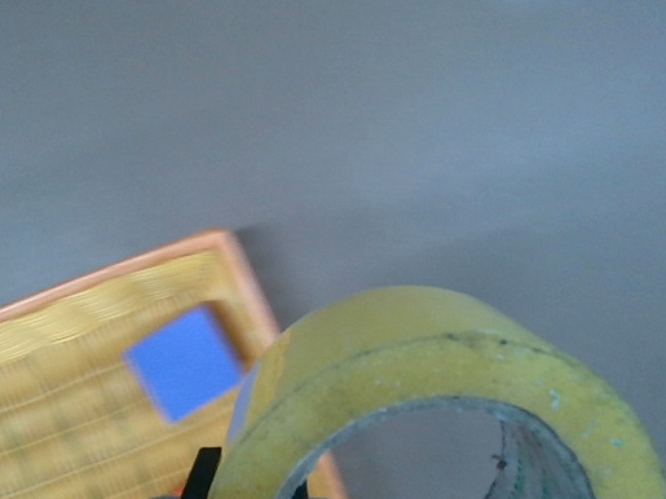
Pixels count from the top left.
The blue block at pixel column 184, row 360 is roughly 67 millimetres across.
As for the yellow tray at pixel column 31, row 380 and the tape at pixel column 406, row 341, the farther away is the yellow tray.
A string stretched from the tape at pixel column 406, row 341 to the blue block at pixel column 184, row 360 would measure 259 millimetres.
